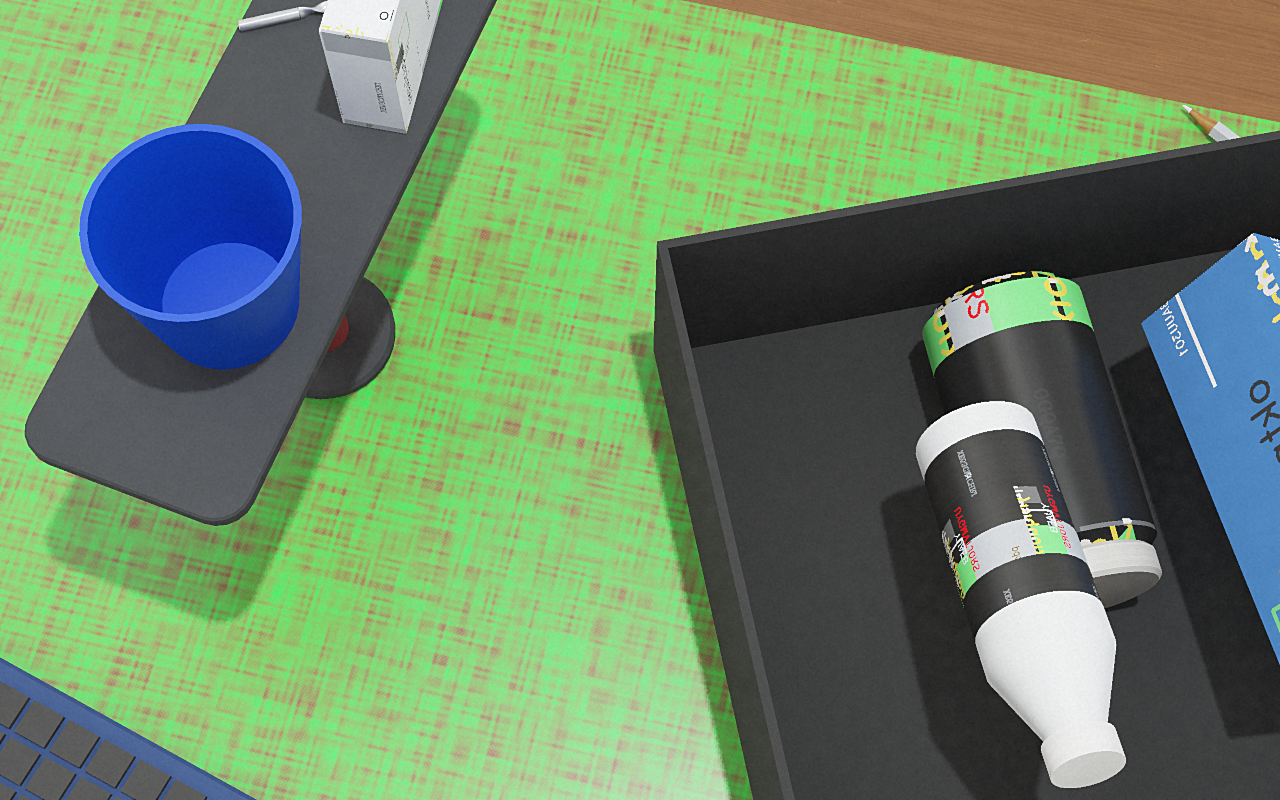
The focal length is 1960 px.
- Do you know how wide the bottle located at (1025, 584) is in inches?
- 2.0 inches, roughly.
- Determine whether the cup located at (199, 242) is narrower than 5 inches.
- yes
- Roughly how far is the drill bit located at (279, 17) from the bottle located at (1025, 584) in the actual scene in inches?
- Roughly 15.8 inches.
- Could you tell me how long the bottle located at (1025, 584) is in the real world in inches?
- around 6.6 inches
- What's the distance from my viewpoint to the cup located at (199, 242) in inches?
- It's roughly 31.8 inches from the lens.
